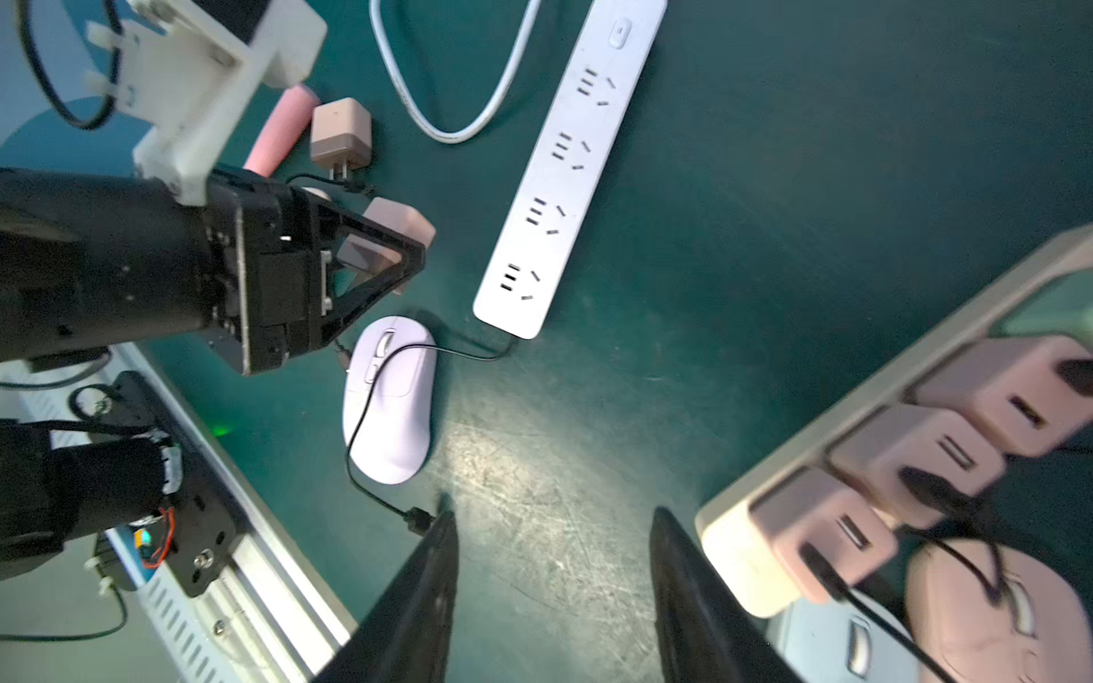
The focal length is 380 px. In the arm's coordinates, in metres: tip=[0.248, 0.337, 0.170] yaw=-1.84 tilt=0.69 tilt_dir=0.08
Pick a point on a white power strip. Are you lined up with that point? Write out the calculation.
White power strip: pixel (567, 160)
Going straight down, the gripper lands at: (621, 453)
Error right in the image ≈ -0.027 m
Error up in the image ≈ 0.172 m
Image right, in the arm's axes = (cos(yaw), sin(yaw)) = (cos(-1.84), sin(-1.84)) = (-0.266, -0.964)
Image up, in the arm's axes = (-sin(yaw), cos(yaw)) = (0.964, -0.266)
Move = error right × image right + error up × image up = -0.027 × (-0.266, -0.964) + 0.172 × (0.964, -0.266) = (0.173, -0.020) m
New position = tip + move = (0.248, 0.337) + (0.173, -0.020) = (0.421, 0.317) m
Length of the move = √(0.173² + (-0.020)²) = 0.174 m
Lined up (within 0.02 m)? 0.174 ≥ 0.02, so no
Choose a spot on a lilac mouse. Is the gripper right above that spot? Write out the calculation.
Lilac mouse: pixel (387, 407)
Going straight down, the gripper lands at: (621, 453)
Error right in the image ≈ -0.151 m
Error up in the image ≈ 0.025 m
Image right, in the arm's axes = (cos(yaw), sin(yaw)) = (cos(-1.84), sin(-1.84)) = (-0.266, -0.964)
Image up, in the arm's axes = (-sin(yaw), cos(yaw)) = (0.964, -0.266)
Move = error right × image right + error up × image up = -0.151 × (-0.266, -0.964) + 0.025 × (0.964, -0.266) = (0.064, 0.139) m
New position = tip + move = (0.248, 0.337) + (0.064, 0.139) = (0.312, 0.476) m
Length of the move = √(0.064² + 0.139²) = 0.153 m
Lined up (within 0.02 m)? 0.153 ≥ 0.02, so no
